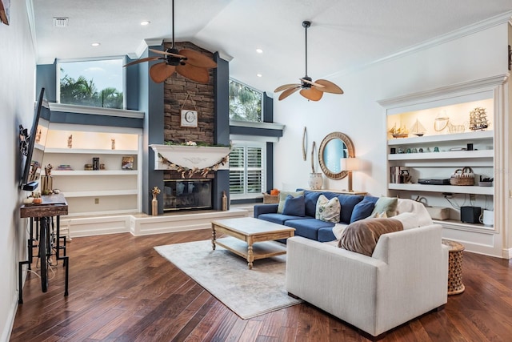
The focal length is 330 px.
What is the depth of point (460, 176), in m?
5.10
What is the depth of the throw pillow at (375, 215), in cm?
376.2
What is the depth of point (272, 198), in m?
8.27
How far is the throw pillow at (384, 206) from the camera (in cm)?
436.3
